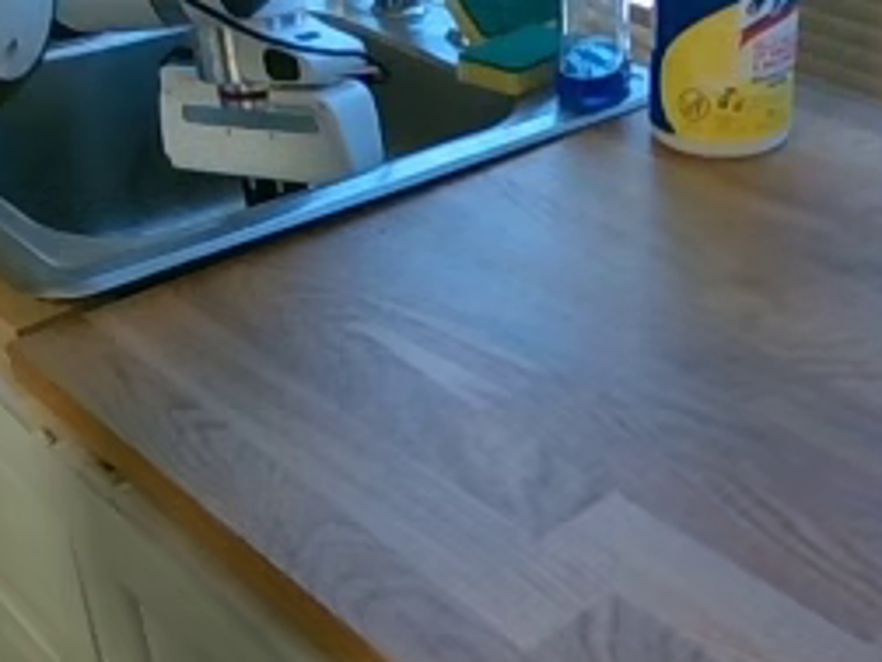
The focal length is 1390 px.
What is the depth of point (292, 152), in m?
1.034
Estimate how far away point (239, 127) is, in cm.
105.4
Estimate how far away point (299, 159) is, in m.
1.033
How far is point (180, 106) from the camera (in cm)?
107.9
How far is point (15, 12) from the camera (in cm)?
54.0
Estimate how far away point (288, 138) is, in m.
1.031
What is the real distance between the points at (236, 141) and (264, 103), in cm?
4.8
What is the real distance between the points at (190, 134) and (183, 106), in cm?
2.2
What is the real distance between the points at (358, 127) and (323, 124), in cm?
2.5
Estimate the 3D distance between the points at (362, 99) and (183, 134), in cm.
17.3
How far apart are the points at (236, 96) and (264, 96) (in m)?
0.021
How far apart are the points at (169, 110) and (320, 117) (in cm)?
15.9
